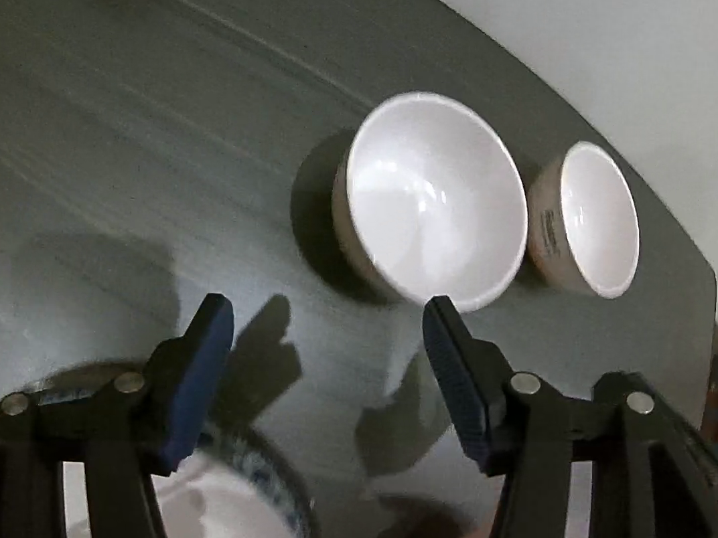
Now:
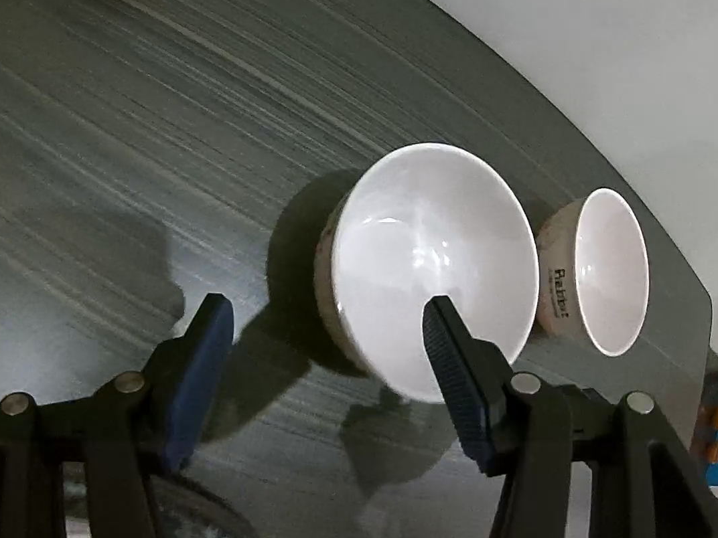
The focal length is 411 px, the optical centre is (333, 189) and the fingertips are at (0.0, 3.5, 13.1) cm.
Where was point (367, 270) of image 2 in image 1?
[377, 214]
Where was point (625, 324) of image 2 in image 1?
[618, 265]
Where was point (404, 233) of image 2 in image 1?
[406, 180]
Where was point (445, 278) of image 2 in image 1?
[446, 220]
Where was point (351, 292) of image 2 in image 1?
[364, 234]
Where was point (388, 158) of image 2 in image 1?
[385, 108]
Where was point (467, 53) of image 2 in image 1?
[461, 35]
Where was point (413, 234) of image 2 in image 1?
[415, 181]
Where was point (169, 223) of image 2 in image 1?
[203, 179]
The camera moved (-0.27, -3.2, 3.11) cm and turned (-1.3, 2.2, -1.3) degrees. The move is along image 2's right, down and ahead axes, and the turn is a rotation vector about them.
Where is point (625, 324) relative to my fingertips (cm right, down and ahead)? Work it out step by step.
Match in image 1: (618, 265)
Lens distortion: too large to triangulate
Estimated depth ≈ 21.0 cm
Right of the camera ≈ 19.4 cm
Down from the camera ≈ 8.9 cm
Offset = (right, down, depth) − fingertips = (19.4, 8.9, 21.0) − (0.0, 3.5, 13.1) = (19.4, 5.4, 7.9) cm
Between the fingers? no
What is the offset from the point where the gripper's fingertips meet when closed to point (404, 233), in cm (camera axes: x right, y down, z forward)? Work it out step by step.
Match in image 1: (406, 180)
Lens distortion: small
With the camera's turn undone = (406, 180) rotated by (1.3, -2.2, 1.3) degrees = (390, 172)
Disparity in y = 172 − 233 = -61 px
Pixels from centre = 172 − 189 = -17 px
Depth = (focal length × move down − pixels from centre × move ahead) / disparity = (411 × (-3.2) − (-17) × 3.11) / (-61) = (-1315.2 − (-52.87)) / (-61) = -1262.33 / (-61) = 20.7 cm
Right of the camera = (x − centre x) × depth / focal length = (404 − 333) × 20.7 / 411 = 3.6 cm
Down from the camera = (y − centre y) × depth / focal length = (233 − 189) × 20.7 / 411 = 2.2 cm
Offset = (right, down, depth) − fingertips = (3.6, 2.2, 20.7) − (0.0, 3.5, 13.1) = (3.6, -1.3, 7.6) cm
Between the fingers? no
